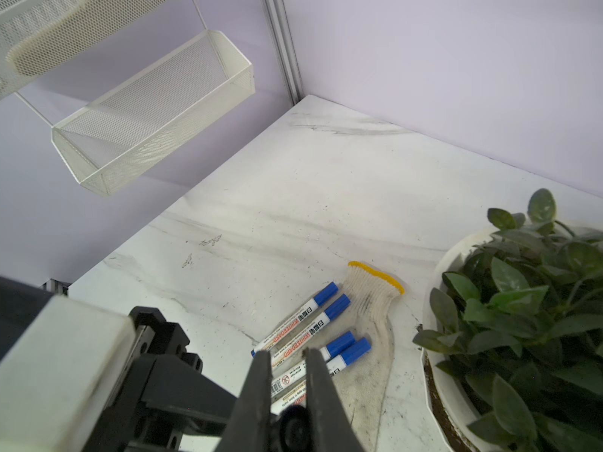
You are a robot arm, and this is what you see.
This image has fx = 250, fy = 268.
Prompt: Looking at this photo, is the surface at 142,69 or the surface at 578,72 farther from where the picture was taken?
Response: the surface at 142,69

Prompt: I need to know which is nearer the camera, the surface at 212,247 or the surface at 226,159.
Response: the surface at 212,247

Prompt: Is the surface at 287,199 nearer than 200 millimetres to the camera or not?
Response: no

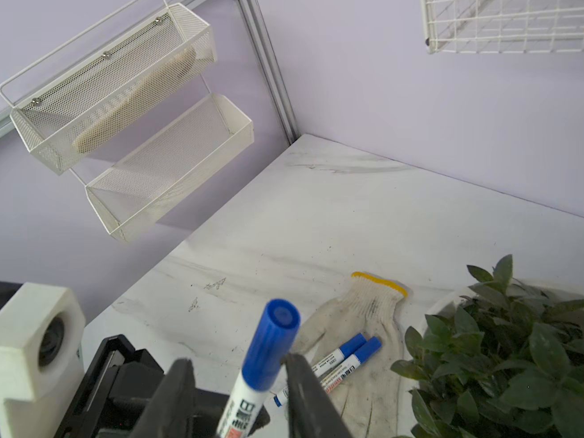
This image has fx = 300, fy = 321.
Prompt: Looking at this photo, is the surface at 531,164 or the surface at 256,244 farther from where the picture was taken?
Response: the surface at 256,244

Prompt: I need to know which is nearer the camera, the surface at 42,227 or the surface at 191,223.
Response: the surface at 42,227

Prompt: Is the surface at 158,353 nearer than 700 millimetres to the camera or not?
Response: yes

